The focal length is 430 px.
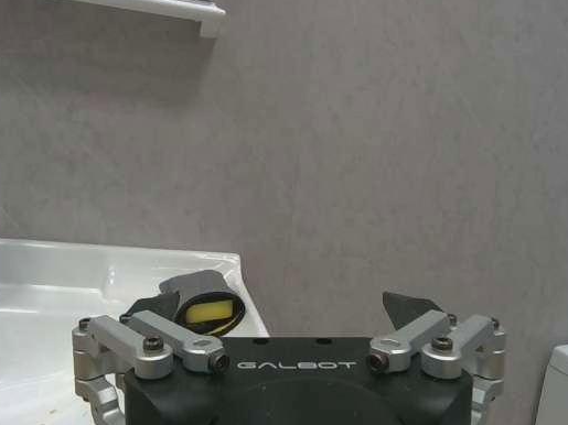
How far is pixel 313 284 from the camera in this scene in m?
0.821

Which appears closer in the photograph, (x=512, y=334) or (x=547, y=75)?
(x=547, y=75)

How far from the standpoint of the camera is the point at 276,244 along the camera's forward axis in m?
0.791

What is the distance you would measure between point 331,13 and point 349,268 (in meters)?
0.465

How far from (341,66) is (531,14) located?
0.398m

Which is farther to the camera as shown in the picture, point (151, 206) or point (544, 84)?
point (544, 84)

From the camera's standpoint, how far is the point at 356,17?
760 millimetres

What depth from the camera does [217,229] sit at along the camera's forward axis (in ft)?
2.493

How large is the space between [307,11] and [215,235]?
422 millimetres

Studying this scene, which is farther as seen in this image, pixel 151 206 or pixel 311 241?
pixel 311 241

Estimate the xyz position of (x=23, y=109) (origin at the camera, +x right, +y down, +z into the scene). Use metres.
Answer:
(-0.414, -0.164, 0.654)

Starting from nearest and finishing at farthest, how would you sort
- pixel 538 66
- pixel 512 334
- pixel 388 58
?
pixel 388 58
pixel 538 66
pixel 512 334

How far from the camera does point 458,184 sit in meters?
0.857

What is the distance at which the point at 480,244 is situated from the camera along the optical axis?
89.0 centimetres

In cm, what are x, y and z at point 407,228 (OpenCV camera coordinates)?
(23.7, 3.1, 84.7)

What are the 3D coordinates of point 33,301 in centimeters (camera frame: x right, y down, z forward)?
(-37.4, 13.3, 62.1)

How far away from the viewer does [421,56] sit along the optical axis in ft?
2.623

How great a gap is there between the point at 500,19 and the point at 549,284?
21.93 inches

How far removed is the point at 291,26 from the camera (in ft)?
2.414

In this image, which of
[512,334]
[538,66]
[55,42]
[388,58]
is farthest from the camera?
[512,334]

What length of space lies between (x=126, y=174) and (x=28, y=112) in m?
0.179

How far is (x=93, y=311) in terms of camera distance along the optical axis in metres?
0.628

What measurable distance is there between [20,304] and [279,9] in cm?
62.5
